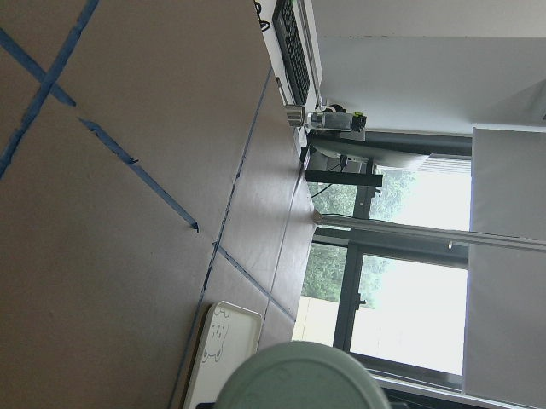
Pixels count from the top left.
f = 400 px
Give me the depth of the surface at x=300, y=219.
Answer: About 125.5 cm.
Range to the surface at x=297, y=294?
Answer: 134.1 cm.
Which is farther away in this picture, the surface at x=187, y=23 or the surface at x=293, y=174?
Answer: The surface at x=293, y=174, it's more distant.
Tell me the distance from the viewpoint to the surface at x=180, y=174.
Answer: The surface at x=180, y=174 sits about 52.6 cm away.
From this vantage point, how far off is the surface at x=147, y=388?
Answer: The depth is 50.6 cm.
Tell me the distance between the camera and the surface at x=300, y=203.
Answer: I'd say 122.9 cm.
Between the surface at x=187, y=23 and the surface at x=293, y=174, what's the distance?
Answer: Estimated: 64.8 cm.
